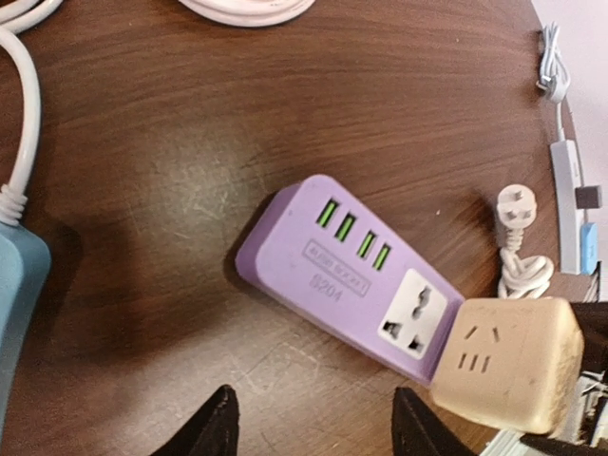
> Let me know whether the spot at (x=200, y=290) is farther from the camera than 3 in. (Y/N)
Y.
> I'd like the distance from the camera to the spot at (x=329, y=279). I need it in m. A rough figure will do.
0.12 m.
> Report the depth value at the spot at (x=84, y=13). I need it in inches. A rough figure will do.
4 in.
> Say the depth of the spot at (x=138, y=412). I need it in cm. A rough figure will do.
11 cm.
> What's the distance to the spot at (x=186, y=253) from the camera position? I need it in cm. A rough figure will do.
13 cm.
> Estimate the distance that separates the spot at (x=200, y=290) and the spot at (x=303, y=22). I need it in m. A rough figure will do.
0.15 m.
